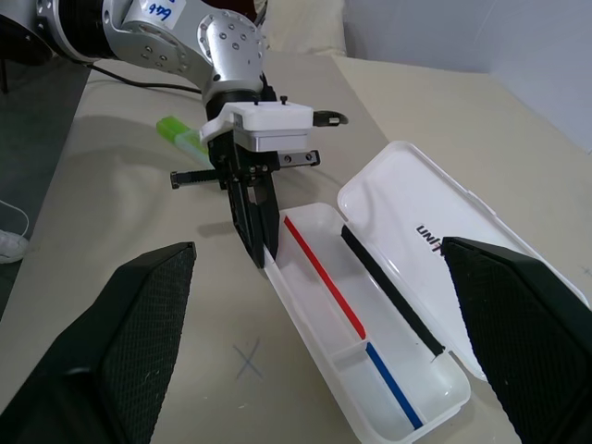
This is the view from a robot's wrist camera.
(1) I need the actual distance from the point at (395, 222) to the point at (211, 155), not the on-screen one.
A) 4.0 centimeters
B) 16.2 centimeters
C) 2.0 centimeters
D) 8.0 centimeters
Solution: B)
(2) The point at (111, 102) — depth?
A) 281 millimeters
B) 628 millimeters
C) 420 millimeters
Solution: C)
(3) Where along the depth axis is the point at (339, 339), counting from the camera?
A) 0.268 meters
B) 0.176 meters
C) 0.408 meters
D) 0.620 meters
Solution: A)
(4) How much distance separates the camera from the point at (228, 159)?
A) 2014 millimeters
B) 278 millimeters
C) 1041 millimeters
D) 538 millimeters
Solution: B)
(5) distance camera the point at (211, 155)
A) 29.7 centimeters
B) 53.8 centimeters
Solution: A)
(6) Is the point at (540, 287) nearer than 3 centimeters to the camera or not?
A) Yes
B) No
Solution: B)
